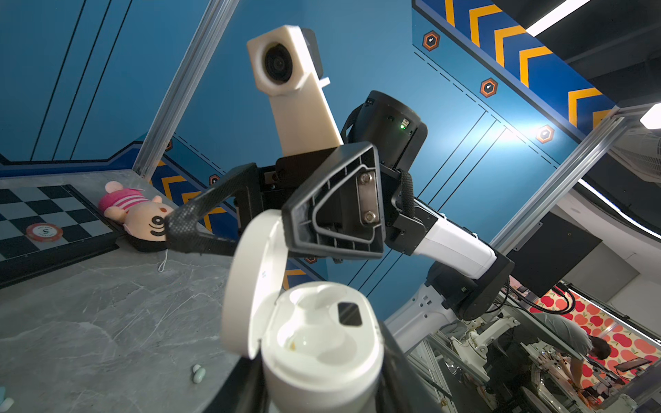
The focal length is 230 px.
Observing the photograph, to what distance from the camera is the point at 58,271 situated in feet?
1.265

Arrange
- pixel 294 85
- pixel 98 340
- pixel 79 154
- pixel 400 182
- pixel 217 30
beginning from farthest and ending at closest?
pixel 217 30
pixel 79 154
pixel 98 340
pixel 400 182
pixel 294 85

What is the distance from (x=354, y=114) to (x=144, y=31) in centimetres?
60.9

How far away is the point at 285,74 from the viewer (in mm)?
147

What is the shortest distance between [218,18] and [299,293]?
80.9 cm

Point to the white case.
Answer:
(322, 343)

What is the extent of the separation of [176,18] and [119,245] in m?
0.529

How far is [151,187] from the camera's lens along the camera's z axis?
70.8cm

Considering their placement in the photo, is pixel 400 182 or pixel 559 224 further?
pixel 559 224

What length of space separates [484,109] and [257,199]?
28.19 inches

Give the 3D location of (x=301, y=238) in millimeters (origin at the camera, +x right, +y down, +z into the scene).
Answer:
(-8, 13, 90)

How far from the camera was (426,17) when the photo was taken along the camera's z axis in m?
0.610

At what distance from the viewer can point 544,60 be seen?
23.42 inches

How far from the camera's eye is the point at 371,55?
64.3 cm

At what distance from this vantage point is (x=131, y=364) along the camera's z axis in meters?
0.351

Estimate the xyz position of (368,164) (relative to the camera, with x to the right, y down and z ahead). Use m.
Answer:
(0.027, -0.021, 0.135)

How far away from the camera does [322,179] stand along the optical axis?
103 mm

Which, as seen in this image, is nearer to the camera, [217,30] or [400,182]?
[400,182]
